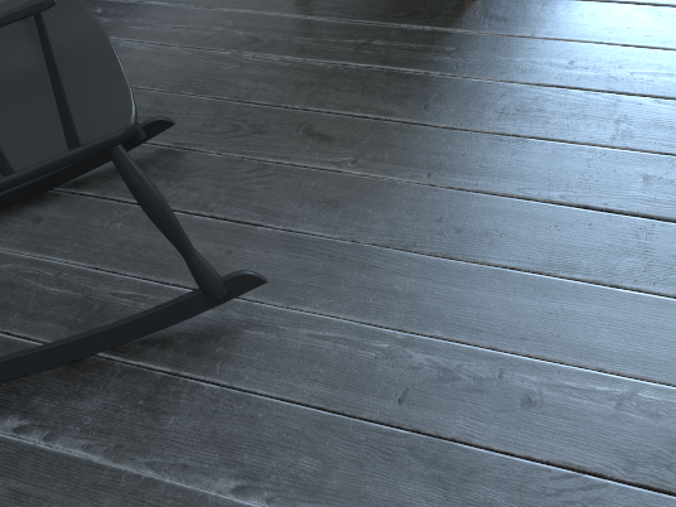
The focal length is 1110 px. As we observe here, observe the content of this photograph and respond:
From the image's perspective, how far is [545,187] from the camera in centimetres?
193

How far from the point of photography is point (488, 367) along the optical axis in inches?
64.6

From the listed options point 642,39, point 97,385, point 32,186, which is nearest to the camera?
point 97,385

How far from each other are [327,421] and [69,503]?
364mm

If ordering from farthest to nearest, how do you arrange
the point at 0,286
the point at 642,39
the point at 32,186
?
the point at 642,39 > the point at 32,186 > the point at 0,286

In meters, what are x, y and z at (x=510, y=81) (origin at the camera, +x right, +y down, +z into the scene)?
(0.34, -0.34, 2.18)

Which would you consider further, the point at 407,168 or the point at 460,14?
the point at 460,14

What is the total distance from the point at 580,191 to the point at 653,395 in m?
0.45

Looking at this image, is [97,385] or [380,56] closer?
[97,385]

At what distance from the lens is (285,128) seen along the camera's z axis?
215 cm

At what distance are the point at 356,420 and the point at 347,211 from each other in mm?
459

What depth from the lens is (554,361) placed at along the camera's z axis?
164cm

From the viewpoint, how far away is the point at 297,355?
170cm

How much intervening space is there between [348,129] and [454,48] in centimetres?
34

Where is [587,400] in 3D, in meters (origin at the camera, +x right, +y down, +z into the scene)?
(0.34, 0.20, 1.58)

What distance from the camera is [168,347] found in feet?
5.71

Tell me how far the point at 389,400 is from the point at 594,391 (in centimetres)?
28

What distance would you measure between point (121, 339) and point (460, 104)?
0.82 metres

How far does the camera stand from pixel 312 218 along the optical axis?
193cm

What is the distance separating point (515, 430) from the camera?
1552 millimetres

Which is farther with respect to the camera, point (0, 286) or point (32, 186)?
point (32, 186)

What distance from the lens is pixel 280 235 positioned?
1.91m

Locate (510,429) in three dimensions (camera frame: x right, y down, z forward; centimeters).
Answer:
(23, 23, 155)
